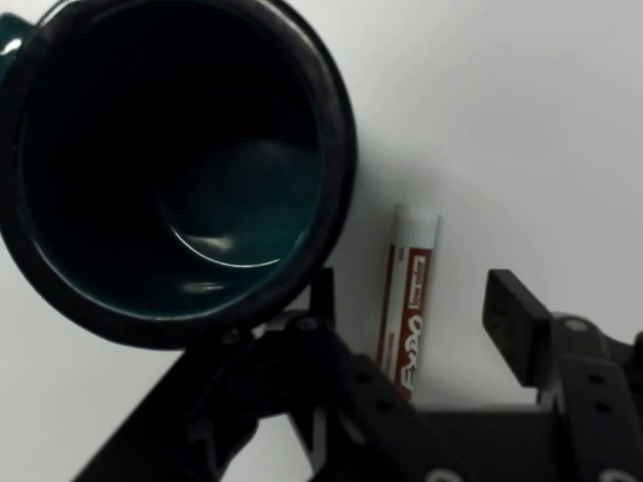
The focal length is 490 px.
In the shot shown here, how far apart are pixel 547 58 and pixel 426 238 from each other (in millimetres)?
89

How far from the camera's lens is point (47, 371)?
240 millimetres

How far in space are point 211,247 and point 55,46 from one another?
0.088 meters

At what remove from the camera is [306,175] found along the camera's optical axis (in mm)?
189

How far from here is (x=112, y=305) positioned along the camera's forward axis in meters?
0.126

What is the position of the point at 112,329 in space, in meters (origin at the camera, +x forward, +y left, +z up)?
(0.127, 0.054, -0.023)

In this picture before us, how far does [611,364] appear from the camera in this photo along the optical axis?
0.101 m

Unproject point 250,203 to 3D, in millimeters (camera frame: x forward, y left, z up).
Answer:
(190, 27, 14)

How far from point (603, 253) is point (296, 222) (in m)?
0.130

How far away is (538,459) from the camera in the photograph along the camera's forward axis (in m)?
0.084

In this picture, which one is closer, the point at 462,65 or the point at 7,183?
the point at 7,183

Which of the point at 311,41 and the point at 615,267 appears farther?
the point at 615,267

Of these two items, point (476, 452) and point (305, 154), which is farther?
point (305, 154)

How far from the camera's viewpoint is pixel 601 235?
0.207 metres

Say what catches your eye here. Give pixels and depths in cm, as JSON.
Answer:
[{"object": "red label", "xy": [408, 294], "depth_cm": 20.8}]

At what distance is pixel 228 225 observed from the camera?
7.48 inches

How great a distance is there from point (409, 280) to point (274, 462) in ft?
0.353

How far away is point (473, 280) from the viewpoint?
214 mm
